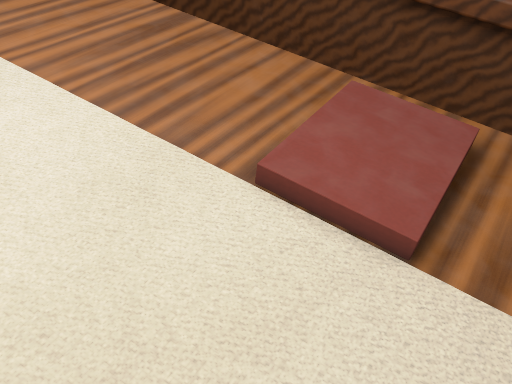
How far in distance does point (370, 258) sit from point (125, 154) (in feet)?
1.149

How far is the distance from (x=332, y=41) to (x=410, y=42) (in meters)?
0.219

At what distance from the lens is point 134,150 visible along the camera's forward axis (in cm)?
65.9

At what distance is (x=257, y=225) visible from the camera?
0.575 m

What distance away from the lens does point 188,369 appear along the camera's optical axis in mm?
431

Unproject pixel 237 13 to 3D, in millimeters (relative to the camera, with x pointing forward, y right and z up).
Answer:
(1463, -57, 548)

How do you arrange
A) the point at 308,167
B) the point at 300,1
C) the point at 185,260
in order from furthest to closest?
the point at 300,1
the point at 308,167
the point at 185,260

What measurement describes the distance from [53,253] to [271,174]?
27.3 centimetres

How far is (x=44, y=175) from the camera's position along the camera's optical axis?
1.979 feet

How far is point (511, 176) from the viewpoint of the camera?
71.2 cm

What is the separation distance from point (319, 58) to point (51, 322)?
1132mm

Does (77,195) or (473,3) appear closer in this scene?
(77,195)

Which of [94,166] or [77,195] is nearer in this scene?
[77,195]

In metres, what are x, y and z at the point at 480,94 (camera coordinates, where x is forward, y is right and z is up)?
(1.191, 0.561, 0.244)

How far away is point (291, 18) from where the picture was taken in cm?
137.0

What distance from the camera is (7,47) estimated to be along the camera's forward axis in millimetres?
852

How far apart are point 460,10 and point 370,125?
56.3 cm

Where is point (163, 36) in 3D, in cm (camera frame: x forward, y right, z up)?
(94.8, -18.4, 30.9)

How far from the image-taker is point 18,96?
0.729 metres

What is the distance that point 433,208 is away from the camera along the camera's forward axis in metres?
0.586

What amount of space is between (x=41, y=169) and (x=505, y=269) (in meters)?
0.587

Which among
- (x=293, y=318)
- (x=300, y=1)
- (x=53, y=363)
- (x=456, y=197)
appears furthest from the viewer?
(x=300, y=1)

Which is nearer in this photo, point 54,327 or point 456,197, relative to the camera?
point 54,327
